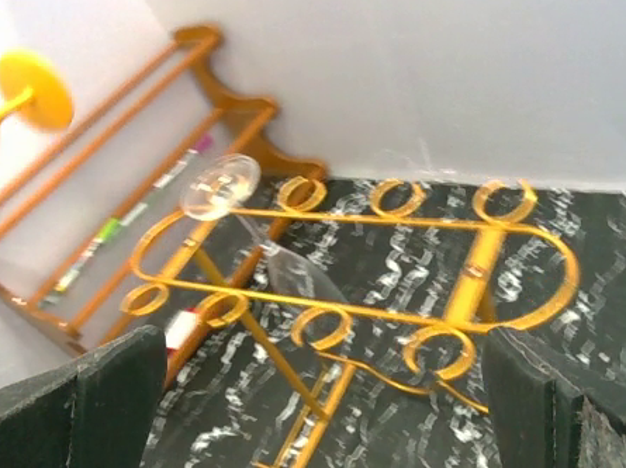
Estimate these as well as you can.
(1) How far off is the spot at pixel 52,226 from whoever took this picture (centimeters)? No need to be exact.
Solution: 84 cm
(2) From this vantage point, how far off is the spot at pixel 335,193 (centimeters)? No need to be exact.
Solution: 96 cm
(3) Would the spot at pixel 622,78 be more than 50 cm from the camera in this shot?
Solution: Yes
